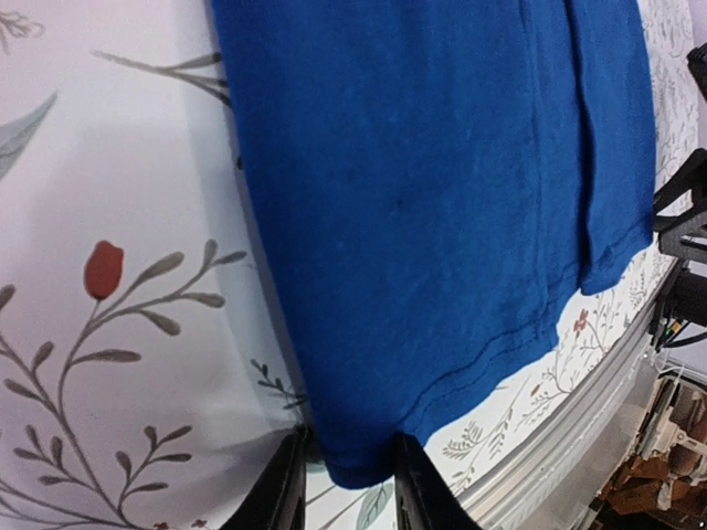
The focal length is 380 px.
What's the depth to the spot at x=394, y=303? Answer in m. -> About 0.094 metres.
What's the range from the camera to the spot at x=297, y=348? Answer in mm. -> Close to 83 millimetres.
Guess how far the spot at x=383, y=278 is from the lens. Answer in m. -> 0.090 metres or so.
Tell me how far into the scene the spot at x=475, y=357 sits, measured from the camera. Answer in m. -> About 0.117 metres.
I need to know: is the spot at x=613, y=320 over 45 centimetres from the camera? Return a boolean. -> False
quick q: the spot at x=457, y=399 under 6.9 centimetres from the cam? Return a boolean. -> False
